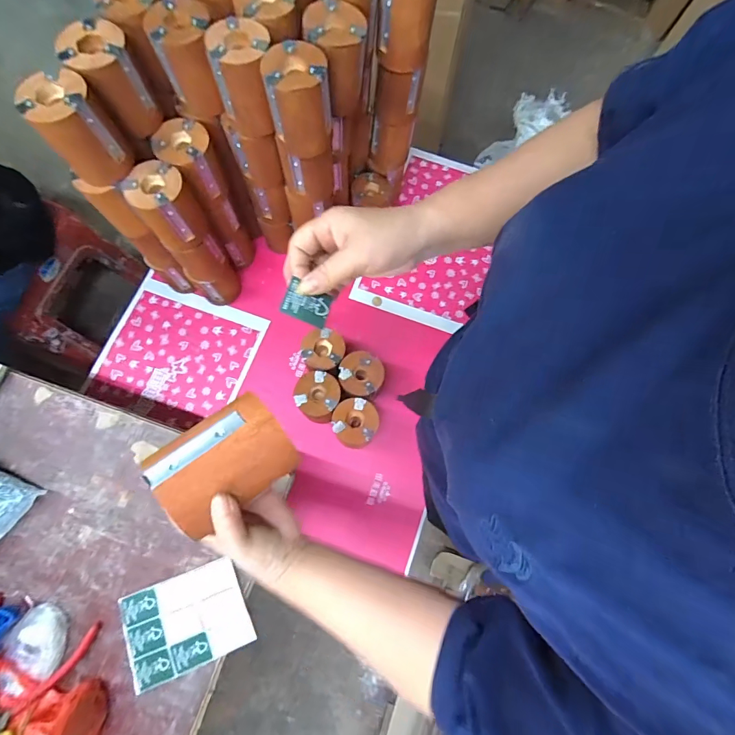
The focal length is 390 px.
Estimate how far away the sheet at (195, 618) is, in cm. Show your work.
Opposite edges: (126, 648), (244, 600)
Actual size ≈ 15.1 cm
Apparent size = √((244 − 126)² + (648 − 600)²) = 127 px
Distance from the camera = focal length × actual size ÷ apparent size = 390 × 15.1 ÷ 127 = 46.4 cm
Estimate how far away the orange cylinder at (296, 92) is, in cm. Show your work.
Opposite edges: (291, 40), (304, 158)
Actual size ≈ 15.4 cm
Apparent size = √((304 − 291)² + (158 − 40)²) = 119 px
Distance from the camera = focal length × actual size ÷ apparent size = 390 × 15.4 ÷ 119 = 50.5 cm
